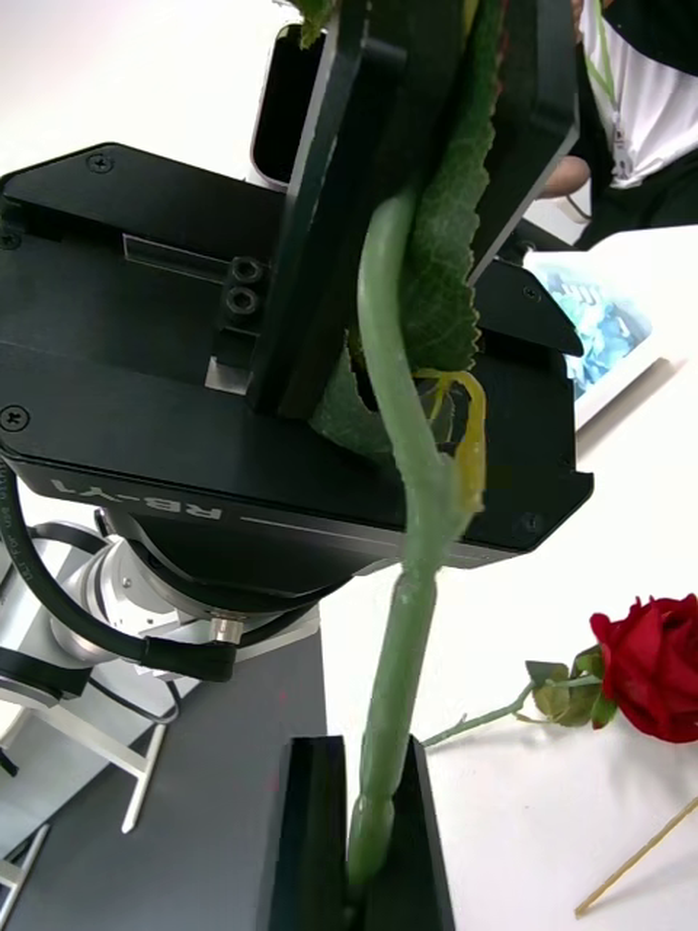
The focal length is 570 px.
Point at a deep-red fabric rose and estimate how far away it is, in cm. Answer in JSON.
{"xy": [653, 664], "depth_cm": 31.1}
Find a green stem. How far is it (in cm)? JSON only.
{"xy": [519, 703], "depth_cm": 41.3}
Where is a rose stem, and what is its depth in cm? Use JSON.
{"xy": [585, 906], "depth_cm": 30.9}
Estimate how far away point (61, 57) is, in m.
1.880
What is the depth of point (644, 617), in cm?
33.2
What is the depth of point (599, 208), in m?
1.404
